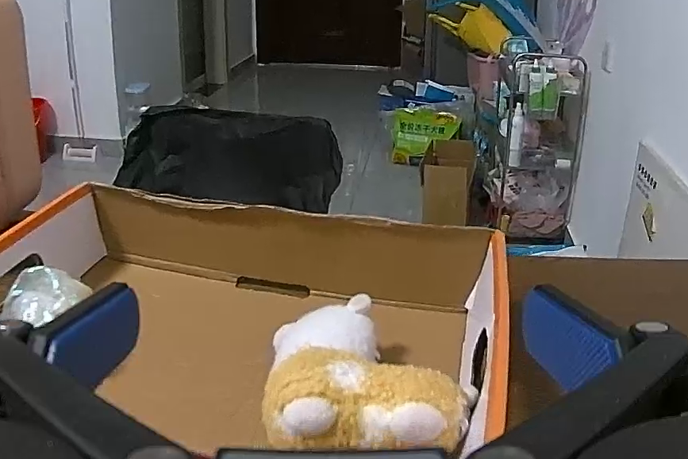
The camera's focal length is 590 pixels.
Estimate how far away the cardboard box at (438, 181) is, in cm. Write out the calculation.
Real span ≈ 17.7 cm
Opposite edges: (421, 181), (471, 183)
Span in the image = √((471 - 421)² + (183 - 181)²) = 50 px
Distance from the camera = focal length × real span / span in the image = 590 × 17.7 / 50 = 208.9 cm
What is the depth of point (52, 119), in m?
2.82
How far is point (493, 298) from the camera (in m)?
0.32
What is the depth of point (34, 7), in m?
2.63
